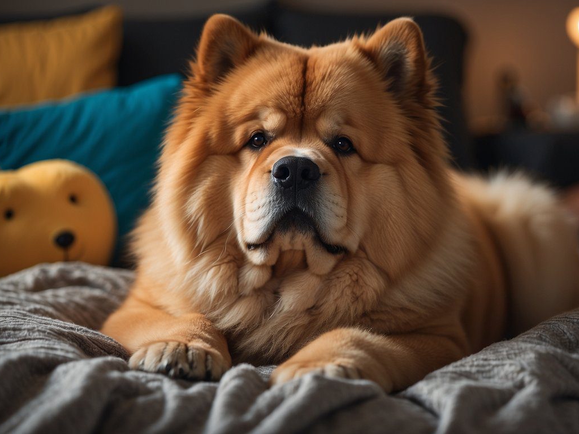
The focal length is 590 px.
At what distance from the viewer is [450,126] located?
2507mm

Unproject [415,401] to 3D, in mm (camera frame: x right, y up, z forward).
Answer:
(207, -303, 960)

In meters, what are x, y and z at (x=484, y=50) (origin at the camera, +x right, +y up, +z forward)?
(1.34, 1.14, 3.99)

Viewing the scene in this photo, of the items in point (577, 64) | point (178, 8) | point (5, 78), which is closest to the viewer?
point (5, 78)

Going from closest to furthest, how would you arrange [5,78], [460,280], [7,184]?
[460,280]
[7,184]
[5,78]

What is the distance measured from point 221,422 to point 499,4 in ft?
12.8

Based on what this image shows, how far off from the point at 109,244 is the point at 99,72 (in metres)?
0.96

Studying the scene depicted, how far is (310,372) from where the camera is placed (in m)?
0.97

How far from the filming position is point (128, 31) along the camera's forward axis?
2755 mm

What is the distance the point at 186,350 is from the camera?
1069 millimetres

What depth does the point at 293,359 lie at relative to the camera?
41.7 inches

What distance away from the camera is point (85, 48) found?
2565 millimetres

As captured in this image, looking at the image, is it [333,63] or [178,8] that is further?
[178,8]

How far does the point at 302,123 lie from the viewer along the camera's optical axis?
4.39 ft

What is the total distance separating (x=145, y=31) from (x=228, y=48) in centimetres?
148

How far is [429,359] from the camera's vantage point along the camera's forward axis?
3.94ft

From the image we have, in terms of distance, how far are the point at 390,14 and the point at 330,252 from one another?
2044 millimetres

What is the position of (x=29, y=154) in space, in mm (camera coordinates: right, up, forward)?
(-955, 230, 2198)

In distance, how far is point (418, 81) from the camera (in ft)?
4.66

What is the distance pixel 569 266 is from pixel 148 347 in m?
1.30

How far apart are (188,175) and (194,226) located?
0.40 ft

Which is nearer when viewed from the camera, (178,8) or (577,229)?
(577,229)
